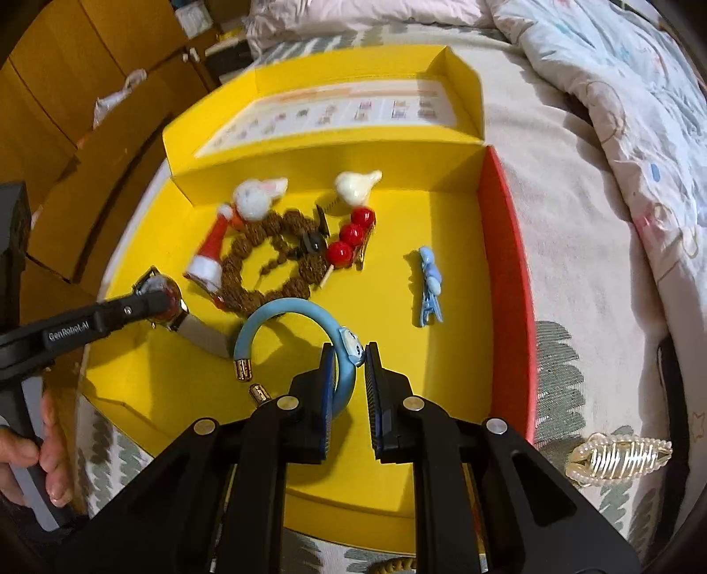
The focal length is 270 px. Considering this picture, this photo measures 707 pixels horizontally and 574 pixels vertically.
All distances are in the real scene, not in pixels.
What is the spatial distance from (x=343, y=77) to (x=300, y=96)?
8.9cm

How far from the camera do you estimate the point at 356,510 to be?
123 millimetres

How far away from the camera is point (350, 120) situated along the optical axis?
22.2cm

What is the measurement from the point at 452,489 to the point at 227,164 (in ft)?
0.940

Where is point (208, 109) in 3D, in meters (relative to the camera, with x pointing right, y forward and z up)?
(-0.187, 0.274, 0.232)

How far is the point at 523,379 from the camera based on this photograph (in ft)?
0.330

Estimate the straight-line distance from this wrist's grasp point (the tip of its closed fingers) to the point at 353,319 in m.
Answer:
0.053

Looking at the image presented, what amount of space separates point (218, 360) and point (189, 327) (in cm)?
3.3

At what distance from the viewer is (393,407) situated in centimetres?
7.8

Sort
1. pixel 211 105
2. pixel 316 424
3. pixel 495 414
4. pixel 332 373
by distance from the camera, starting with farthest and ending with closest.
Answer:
pixel 211 105
pixel 495 414
pixel 332 373
pixel 316 424

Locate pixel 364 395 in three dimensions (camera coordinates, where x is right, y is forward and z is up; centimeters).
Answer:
(0.9, 15.6, -6.7)

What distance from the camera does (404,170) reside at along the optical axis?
21.2 cm

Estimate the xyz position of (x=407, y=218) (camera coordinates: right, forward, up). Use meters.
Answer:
(0.047, 0.213, 0.053)

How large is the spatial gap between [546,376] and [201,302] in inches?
10.87

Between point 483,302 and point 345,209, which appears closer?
point 483,302

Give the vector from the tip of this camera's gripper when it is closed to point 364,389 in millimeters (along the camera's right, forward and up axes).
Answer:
(8, 28, -28)

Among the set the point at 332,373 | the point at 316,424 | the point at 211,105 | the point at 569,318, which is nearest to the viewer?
the point at 316,424

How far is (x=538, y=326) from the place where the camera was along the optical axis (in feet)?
0.502

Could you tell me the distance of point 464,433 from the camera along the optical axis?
0.068 metres

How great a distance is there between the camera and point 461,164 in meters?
0.193

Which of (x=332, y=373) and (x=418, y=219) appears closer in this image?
(x=332, y=373)

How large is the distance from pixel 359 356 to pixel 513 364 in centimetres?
8.0

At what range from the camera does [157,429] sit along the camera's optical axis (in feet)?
0.555

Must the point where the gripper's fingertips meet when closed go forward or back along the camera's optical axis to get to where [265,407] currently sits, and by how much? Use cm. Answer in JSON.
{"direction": "back", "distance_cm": 5.6}

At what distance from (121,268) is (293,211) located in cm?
18.6

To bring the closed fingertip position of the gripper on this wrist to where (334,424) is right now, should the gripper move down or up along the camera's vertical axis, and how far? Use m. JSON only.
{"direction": "down", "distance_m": 0.049}
